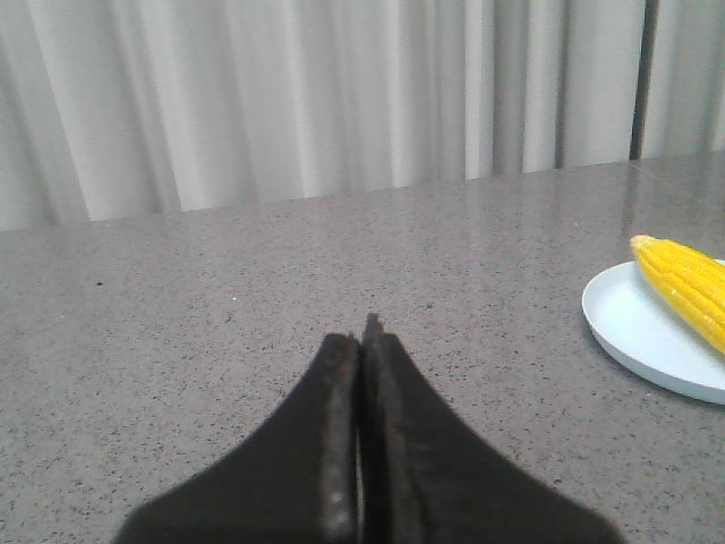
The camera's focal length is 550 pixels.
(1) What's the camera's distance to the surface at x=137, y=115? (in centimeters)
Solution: About 75.5 cm
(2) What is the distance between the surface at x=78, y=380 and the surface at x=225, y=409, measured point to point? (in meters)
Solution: About 0.137 m
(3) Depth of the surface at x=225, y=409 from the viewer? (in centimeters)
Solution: About 39.1 cm
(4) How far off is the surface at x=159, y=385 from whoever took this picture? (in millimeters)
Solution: About 423 mm
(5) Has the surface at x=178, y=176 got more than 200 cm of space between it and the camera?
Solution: No
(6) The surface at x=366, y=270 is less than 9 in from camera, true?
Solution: No
